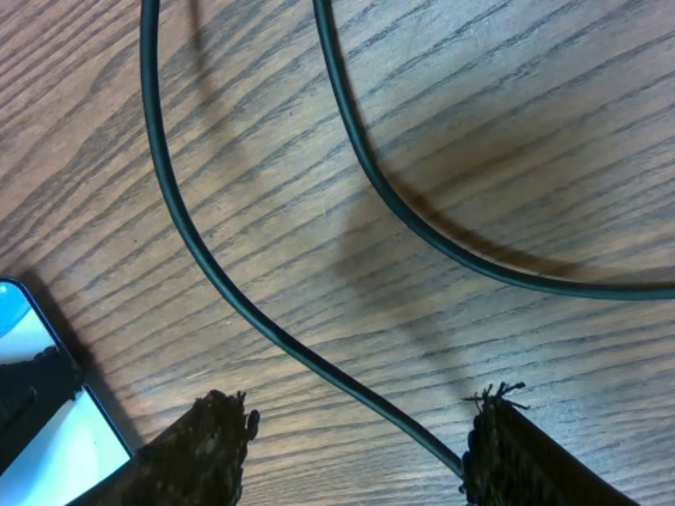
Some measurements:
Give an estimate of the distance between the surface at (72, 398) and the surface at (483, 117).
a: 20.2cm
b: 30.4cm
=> a
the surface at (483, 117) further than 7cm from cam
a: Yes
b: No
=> a
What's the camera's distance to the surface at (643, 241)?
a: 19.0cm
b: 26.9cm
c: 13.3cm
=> c
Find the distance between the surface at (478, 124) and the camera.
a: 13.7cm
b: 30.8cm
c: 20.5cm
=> a
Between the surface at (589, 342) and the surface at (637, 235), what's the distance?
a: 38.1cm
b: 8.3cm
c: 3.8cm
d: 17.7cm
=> c
